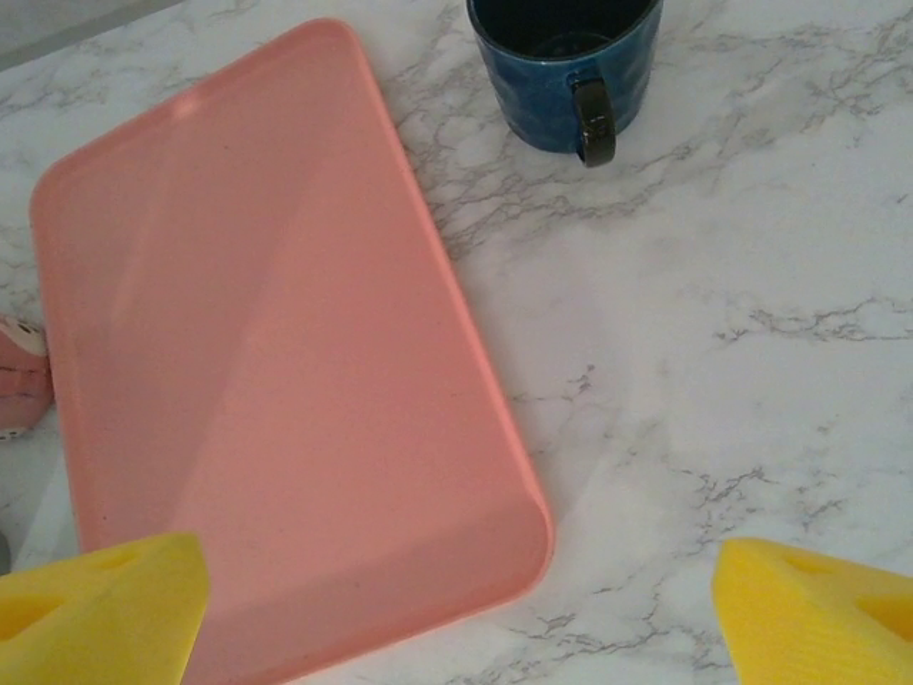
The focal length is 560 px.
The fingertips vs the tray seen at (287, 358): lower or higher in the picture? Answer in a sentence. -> In the picture, the fingertips appear lower than the tray seen at (287, 358).
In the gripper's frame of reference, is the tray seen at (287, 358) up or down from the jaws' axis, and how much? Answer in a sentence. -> Move the gripper 7.4 centimeters down.
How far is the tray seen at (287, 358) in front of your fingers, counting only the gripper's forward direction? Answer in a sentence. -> It's 23.1 centimeters.
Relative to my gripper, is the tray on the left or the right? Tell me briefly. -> Looks like left.
